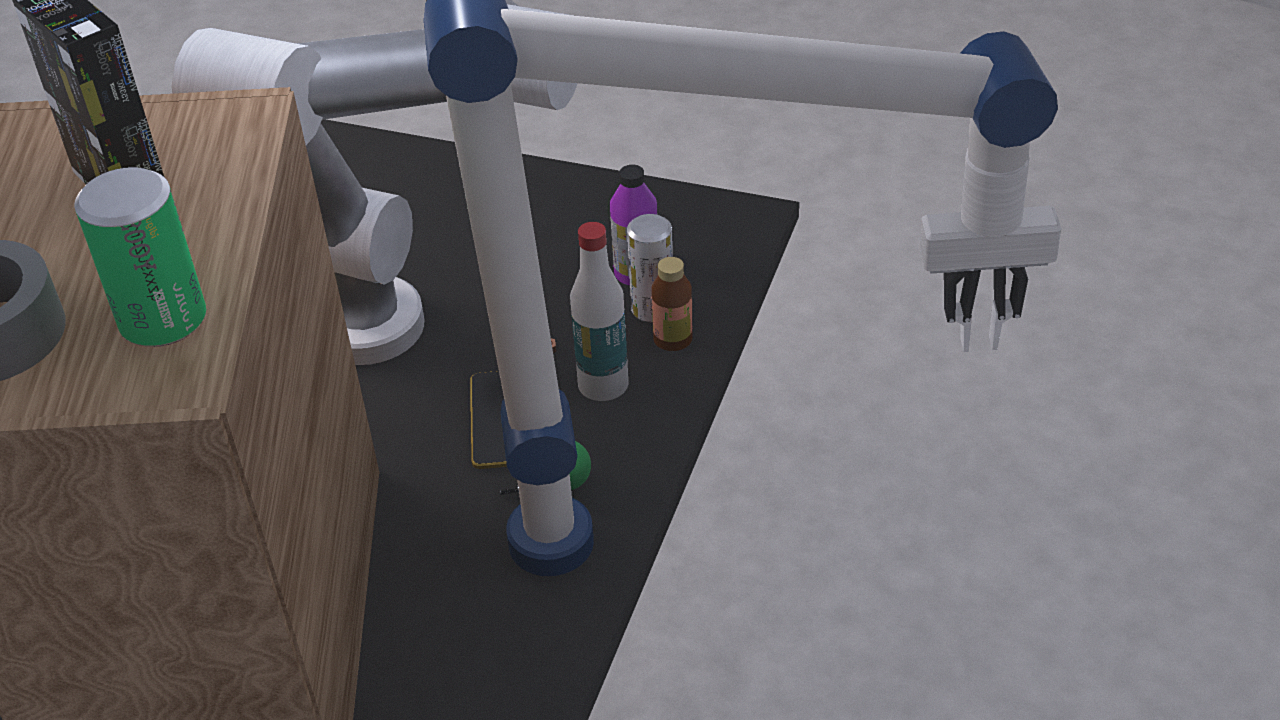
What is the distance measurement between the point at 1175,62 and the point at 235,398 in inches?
119.97

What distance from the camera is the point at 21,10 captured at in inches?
47.27

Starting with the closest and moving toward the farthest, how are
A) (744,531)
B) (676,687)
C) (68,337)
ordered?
(68,337) < (676,687) < (744,531)

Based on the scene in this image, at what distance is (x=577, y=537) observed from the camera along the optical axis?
1.625m

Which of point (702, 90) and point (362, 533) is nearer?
point (702, 90)

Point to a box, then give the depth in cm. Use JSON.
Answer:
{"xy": [88, 86], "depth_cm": 118.1}

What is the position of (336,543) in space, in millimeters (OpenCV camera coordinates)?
(-289, 175, 1481)

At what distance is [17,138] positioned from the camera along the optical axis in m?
1.363

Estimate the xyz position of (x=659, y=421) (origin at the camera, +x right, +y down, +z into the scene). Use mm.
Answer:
(22, 71, 1792)

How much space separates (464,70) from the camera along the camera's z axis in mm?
1207

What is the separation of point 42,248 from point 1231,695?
1.900 m

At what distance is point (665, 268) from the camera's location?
1810 mm

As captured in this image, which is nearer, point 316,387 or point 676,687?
point 316,387

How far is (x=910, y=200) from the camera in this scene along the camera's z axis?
3313mm

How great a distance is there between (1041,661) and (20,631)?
5.470ft

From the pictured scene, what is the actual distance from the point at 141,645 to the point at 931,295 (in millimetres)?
2097

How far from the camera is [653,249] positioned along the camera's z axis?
1830 millimetres

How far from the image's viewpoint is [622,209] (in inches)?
74.47
